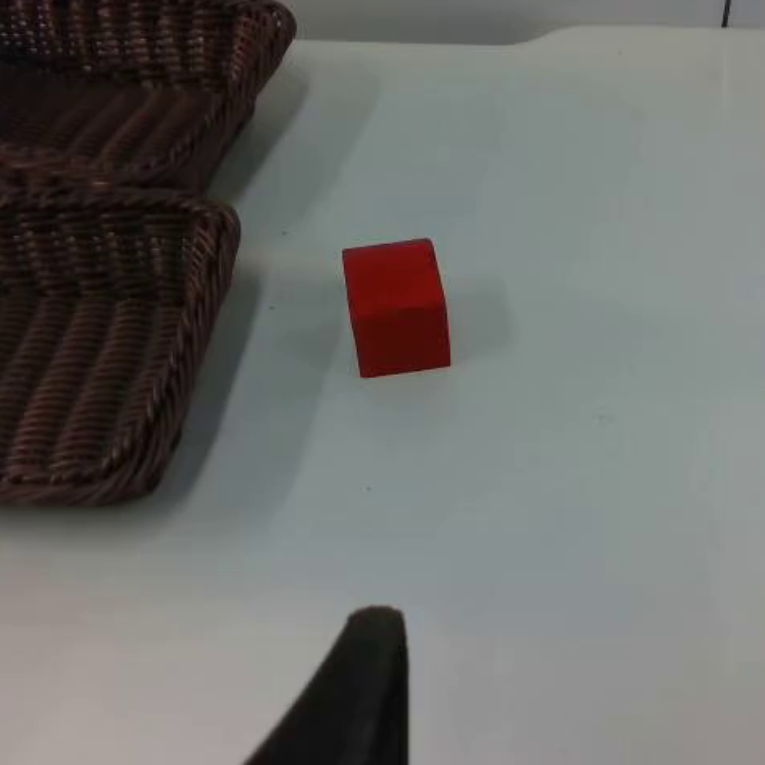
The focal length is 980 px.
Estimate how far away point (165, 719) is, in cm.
40.2
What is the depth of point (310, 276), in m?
0.570
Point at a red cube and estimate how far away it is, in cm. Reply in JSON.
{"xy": [397, 309], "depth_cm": 47.7}
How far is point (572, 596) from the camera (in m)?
0.426
